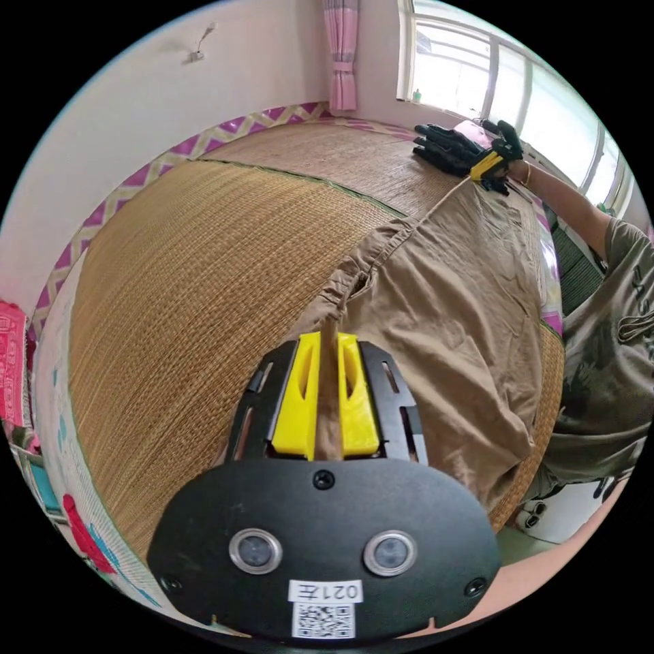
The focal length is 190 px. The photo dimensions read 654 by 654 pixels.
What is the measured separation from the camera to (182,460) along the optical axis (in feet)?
0.710

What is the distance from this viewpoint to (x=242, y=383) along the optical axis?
0.249 metres

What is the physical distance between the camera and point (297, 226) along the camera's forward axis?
423 millimetres

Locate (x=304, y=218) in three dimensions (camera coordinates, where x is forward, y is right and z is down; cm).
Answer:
(43.7, -6.8, -29.3)

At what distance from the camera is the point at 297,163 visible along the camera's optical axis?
0.658m

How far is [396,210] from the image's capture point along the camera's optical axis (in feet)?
1.499

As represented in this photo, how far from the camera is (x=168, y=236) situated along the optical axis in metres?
0.473

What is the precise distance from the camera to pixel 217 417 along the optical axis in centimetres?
24.4

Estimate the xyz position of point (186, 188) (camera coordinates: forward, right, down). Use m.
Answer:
(0.659, -0.759, -0.762)

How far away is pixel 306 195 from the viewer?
49.7 cm

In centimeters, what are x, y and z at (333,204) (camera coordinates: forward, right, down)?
(46.6, 0.8, -35.8)

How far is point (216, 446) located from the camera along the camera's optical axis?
8.98 inches
